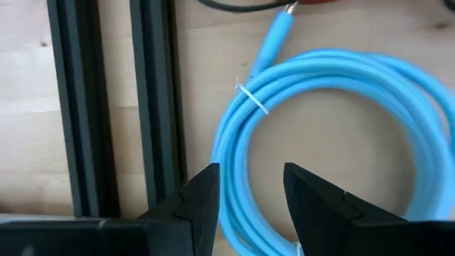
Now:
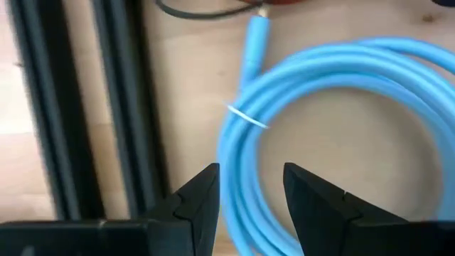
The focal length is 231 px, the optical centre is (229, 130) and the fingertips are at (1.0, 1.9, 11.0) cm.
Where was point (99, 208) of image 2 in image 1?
[114, 191]
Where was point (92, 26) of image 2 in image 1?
[129, 13]
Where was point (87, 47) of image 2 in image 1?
[120, 32]
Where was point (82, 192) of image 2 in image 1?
[100, 173]
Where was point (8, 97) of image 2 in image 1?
[33, 77]
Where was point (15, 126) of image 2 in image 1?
[37, 105]
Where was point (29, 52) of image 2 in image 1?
[61, 34]
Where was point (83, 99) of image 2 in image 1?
[110, 82]
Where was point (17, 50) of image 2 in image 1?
[48, 30]
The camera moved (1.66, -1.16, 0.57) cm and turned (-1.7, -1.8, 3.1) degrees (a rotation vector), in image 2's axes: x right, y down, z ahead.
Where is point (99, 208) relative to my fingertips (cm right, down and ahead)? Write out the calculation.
Match in image 1: (114, 191)
Lens distortion: small
Corrected for the turn = (114, 191) rotated by (1.7, 1.8, -3.1) degrees = (127, 189)
Disparity in x = 127 - 99 = 28 px
Pixels from centre = 127 - 229 = -102 px
Depth = (focal length * move right - pixels from centre * move ahead) / disparity = (231 * 1.66 - (-102) * 0.57) / 28 = (383.46 - (-58.14)) / 28 = 441.6 / 28 = 15.8 cm
Right of the camera = (x - centre x) * depth / focal length = (99 - 229) * 15.8 / 231 = -8.9 cm
Down from the camera = (y - centre y) * depth / focal length = (208 - 130) * 15.8 / 231 = 5.3 cm
From the fingertips = (right, down, depth) - fingertips = (-8.9, 5.3, 15.8) - (1.0, 1.9, 11.0) = (-9.9, 3.4, 4.8) cm
Is that point where the fingertips would close? no
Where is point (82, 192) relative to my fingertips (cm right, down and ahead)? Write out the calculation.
Match in image 1: (100, 173)
Lens distortion: small
Corrected for the turn = (100, 173) rotated by (1.7, 1.8, -3.1) degrees = (112, 172)
Disparity in x = 112 - 82 = 30 px
Pixels from centre = 112 - 229 = -117 px
Depth = (focal length * move right - pixels from centre * move ahead) / disparity = (231 * 1.66 - (-117) * 0.57) / 30 = (383.46 - (-66.69)) / 30 = 450.15 / 30 = 15.0 cm
Right of the camera ≈ -9.7 cm
Down from the camera ≈ 4.1 cm
From the fingertips = (right, down, depth) - fingertips = (-9.7, 4.1, 15.0) - (1.0, 1.9, 11.0) = (-10.7, 2.2, 4.0) cm
Is that point where the fingertips would close? no
